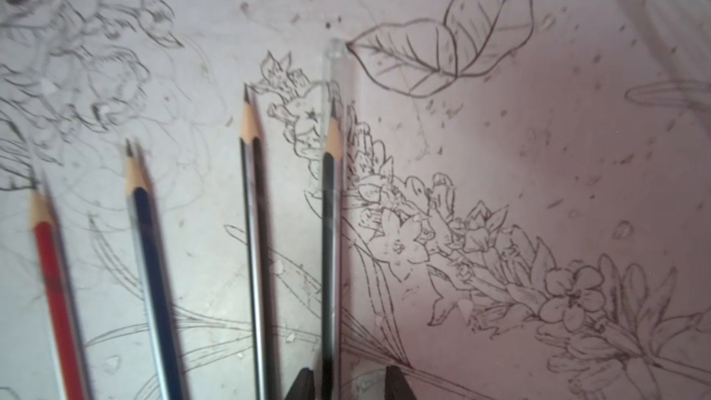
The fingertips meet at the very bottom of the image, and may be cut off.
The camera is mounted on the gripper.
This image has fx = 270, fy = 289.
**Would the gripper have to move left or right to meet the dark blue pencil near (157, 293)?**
left

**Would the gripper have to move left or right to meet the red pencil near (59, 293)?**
left

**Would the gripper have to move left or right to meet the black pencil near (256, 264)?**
left

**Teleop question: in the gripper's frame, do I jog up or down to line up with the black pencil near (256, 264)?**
up

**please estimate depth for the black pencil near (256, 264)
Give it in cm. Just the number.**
10.0

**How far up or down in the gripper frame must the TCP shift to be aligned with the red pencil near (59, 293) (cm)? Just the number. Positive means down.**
-2.0

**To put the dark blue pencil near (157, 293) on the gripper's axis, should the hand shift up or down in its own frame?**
up

